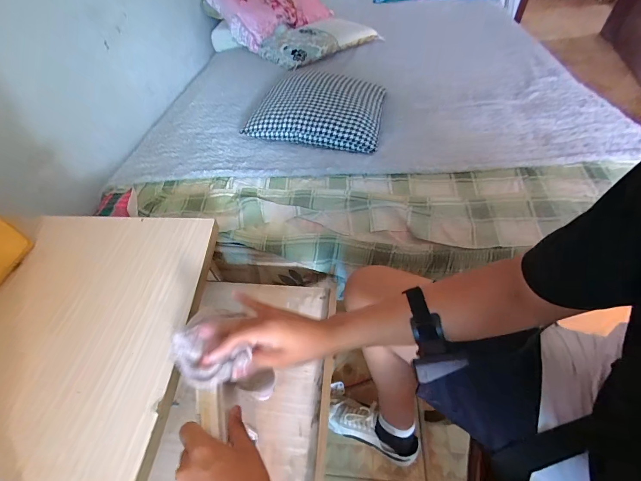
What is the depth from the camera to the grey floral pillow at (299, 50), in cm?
143.2
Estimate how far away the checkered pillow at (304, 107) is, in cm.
93.5
